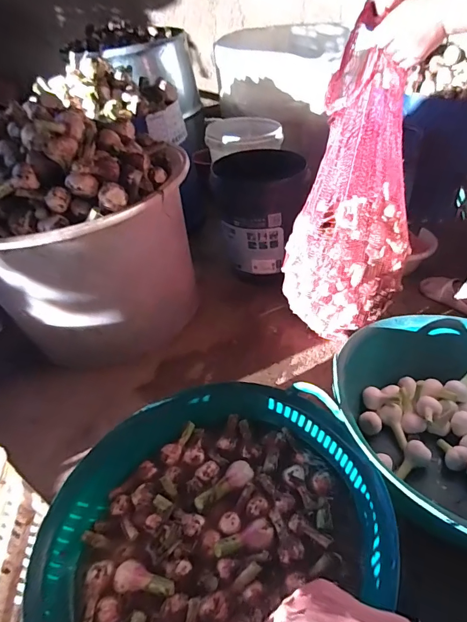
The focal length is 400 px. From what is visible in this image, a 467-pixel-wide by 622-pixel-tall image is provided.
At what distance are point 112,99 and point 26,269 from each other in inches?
31.62

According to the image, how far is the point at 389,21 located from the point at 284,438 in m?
0.754

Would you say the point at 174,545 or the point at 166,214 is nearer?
the point at 174,545

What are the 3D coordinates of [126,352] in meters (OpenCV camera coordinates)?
(-0.285, 0.117, 1.164)

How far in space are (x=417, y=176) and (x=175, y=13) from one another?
1.785 m

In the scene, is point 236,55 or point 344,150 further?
point 236,55

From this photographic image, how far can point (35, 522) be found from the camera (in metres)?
0.691

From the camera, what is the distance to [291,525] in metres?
0.670

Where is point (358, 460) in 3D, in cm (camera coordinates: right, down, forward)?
(22.4, 26.7, 68.3)

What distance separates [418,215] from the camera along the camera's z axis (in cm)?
159.8

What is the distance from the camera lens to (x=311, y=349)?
1125 mm

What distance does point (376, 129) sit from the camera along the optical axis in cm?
71.1

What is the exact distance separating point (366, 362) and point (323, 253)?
0.279 metres

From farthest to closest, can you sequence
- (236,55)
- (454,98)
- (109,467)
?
(236,55) → (454,98) → (109,467)

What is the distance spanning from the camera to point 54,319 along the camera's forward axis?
107.5 centimetres

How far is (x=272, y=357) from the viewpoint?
113.7cm

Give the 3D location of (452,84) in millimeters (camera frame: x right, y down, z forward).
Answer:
(792, -818, 1356)

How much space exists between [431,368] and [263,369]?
43.9cm

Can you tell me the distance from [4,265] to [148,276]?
0.987 feet

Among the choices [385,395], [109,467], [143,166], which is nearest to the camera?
[109,467]

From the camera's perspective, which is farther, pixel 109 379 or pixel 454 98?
pixel 454 98

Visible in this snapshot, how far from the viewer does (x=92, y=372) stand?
1188 mm

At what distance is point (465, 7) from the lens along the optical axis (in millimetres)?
552
